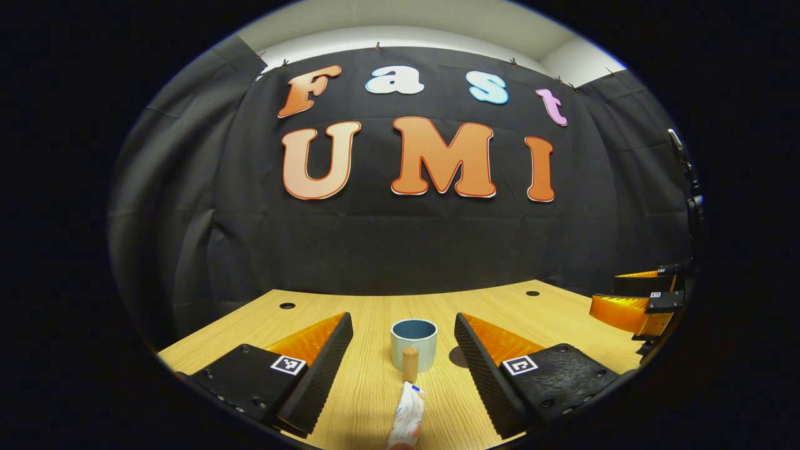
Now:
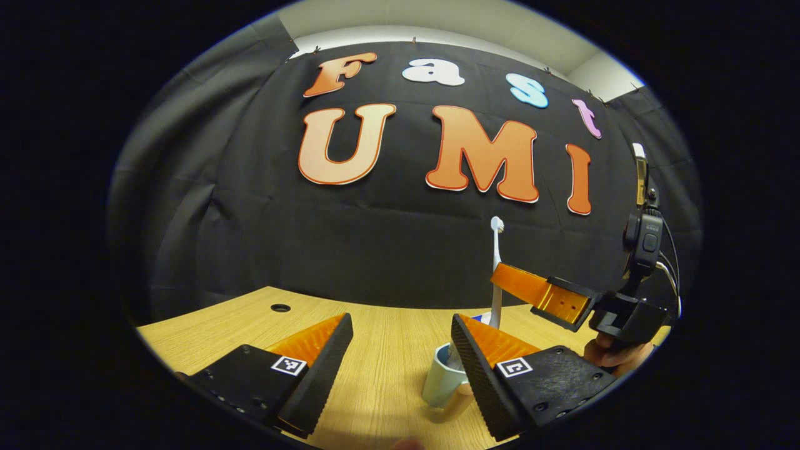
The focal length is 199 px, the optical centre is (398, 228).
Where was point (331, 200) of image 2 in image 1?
[316, 212]
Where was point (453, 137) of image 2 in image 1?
[412, 147]
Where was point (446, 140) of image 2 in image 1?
[406, 150]
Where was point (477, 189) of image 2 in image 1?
[436, 191]
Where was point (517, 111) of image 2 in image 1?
[475, 111]
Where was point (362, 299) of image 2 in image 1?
[355, 292]
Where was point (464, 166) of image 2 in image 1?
[423, 172]
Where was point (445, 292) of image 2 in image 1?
[423, 280]
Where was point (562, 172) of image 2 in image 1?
[520, 165]
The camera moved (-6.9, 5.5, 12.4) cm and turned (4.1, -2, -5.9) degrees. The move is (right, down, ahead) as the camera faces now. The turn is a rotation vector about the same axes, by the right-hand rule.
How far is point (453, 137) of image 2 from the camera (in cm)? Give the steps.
Same point in image 1: (412, 147)
Lens distortion: too large to triangulate
Depth ≈ 58.4 cm
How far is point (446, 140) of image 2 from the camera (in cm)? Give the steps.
Same point in image 1: (406, 150)
Lens distortion: too large to triangulate
Depth ≈ 58.4 cm
